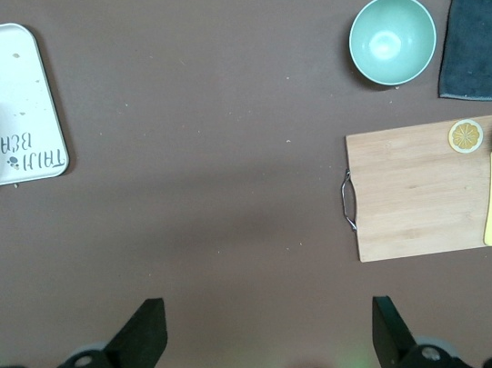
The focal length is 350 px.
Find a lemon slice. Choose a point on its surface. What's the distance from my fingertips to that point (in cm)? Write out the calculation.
Where the fingertips would meet: pixel (269, 303), depth ≈ 16.4 cm
Lemon slice: pixel (466, 134), depth ≈ 60.5 cm
Forward = object depth - fingertip depth = 60.5 - 16.4 = 44.1 cm
Right of the fingertips ≈ 31.0 cm
Down from the fingertips ≈ -12.9 cm
Distance = sqrt(forward^2 + right^2 + down^2) = sqrt(44.1^2 + 31.0^2 + (-12.9)^2) = 55.4 cm
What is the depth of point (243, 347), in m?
0.704
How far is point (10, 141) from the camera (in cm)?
63.2
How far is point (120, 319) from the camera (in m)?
0.697
